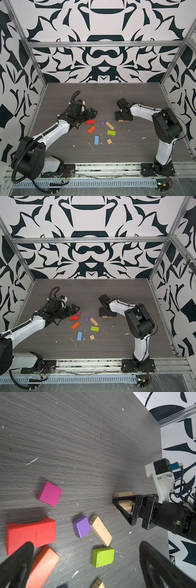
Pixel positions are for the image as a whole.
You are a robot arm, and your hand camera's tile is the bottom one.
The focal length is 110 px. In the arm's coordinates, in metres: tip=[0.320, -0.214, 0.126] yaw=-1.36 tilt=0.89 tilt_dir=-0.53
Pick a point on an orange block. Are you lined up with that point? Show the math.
Orange block: at (44, 563)
Going straight down, the gripper lands at: (47, 530)
Gap right in the picture ≈ 0.005 m (as if seen from straight overhead; perspective puts the point's pixel left of the landing spot)
Gap up in the picture ≈ -0.048 m
Picture right, in the arm's axes = (cos(yaw), sin(yaw)) = (cos(-1.36), sin(-1.36)) = (0.209, -0.978)
Picture up, in the arm's axes = (-sin(yaw), cos(yaw)) = (0.978, 0.209)
Move = gap right × picture right + gap up × picture up = 0.005 × (0.209, -0.978) + (-0.048) × (0.978, 0.209) = (-0.046, -0.015) m
Goal = tip + move = (0.320, -0.214) + (-0.046, -0.015) = (0.274, -0.229) m
Length of the move = √((-0.046)² + (-0.015)²) = 0.048 m
Lined up (within 0.02 m)? 0.048 ≥ 0.02, so no
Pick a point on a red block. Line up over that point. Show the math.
Red block: at (31, 533)
Going straight down, the gripper lands at: (47, 530)
Gap right in the picture ≈ -0.020 m
Gap up in the picture ≈ 0.000 m
Picture right, in the arm's axes = (cos(yaw), sin(yaw)) = (cos(-1.36), sin(-1.36)) = (0.209, -0.978)
Picture up, in the arm's axes = (-sin(yaw), cos(yaw)) = (0.978, 0.209)
Move = gap right × picture right + gap up × picture up = -0.020 × (0.209, -0.978) + 0.000 × (0.978, 0.209) = (-0.004, 0.020) m
Goal = tip + move = (0.320, -0.214) + (-0.004, 0.020) = (0.316, -0.194) m
Length of the move = √((-0.004)² + 0.020²) = 0.02040 m
Lined up before the move (within 0.02 m)? 0.02040 ≥ 0.02, so no
